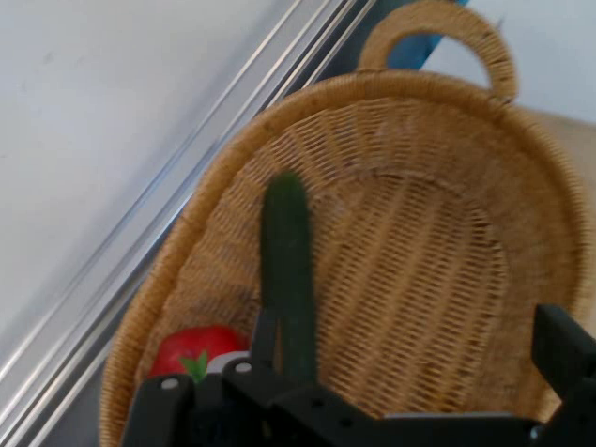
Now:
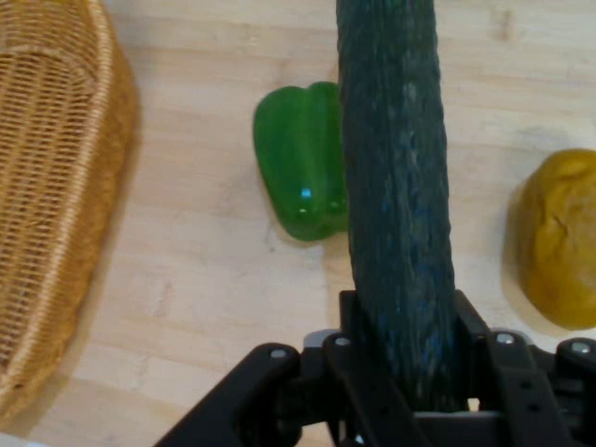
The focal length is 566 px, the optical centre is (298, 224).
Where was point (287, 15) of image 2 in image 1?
out of view
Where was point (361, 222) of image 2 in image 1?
out of view
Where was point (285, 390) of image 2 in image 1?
moved
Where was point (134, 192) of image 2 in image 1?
hidden
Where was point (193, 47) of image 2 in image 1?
out of view
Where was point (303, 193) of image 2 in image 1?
out of view
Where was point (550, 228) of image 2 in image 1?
out of view
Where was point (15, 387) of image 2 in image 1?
out of view
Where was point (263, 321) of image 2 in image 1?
out of view
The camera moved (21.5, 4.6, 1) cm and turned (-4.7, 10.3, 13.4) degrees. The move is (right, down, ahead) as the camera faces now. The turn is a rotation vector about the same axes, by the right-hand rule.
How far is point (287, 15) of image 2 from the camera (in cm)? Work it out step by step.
Same point in image 1: out of view, so can't triangulate
Depth ≈ 40.3 cm
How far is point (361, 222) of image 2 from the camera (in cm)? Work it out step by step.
Same point in image 1: out of view, so can't triangulate
Depth ≈ 15.4 cm
